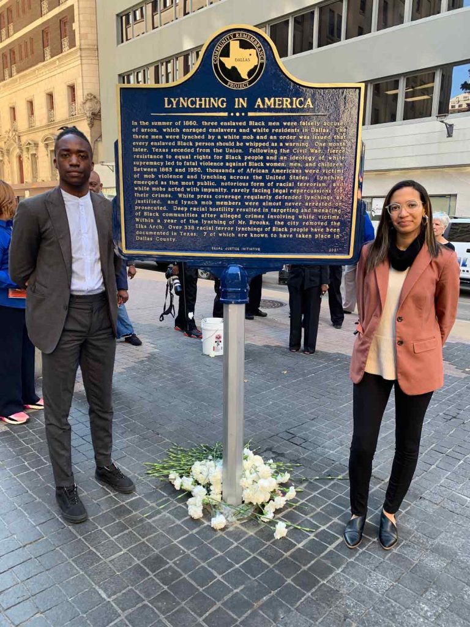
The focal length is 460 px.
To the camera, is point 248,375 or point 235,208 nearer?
point 235,208

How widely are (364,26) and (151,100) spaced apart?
20.7 m

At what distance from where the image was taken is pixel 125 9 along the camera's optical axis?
1142 inches

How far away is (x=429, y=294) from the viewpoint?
2.47 metres

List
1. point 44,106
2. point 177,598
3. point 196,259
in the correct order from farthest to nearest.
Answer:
point 44,106 → point 196,259 → point 177,598

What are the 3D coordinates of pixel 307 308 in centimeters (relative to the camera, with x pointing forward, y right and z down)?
(664, 104, -7)

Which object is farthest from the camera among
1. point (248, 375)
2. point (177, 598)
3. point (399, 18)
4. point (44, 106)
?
point (44, 106)

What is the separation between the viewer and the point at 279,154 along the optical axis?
8.70 ft

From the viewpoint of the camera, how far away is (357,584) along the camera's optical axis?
243 cm

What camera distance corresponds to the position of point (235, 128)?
2.64m

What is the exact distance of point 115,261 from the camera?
10.2ft

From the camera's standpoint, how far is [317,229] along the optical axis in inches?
108

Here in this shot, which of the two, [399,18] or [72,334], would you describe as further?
[399,18]

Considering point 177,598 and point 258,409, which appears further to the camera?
point 258,409

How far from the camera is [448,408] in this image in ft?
15.5

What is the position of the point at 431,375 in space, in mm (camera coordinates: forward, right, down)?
(2541, 1072, 340)

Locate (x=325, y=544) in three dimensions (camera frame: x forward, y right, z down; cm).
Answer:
(274, 53, 136)

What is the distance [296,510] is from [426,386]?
1.22 metres

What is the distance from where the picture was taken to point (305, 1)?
67.2 feet

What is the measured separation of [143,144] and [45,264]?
921mm

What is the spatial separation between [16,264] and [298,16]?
23204mm

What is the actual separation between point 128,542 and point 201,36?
27526 mm

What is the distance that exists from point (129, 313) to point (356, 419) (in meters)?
6.86
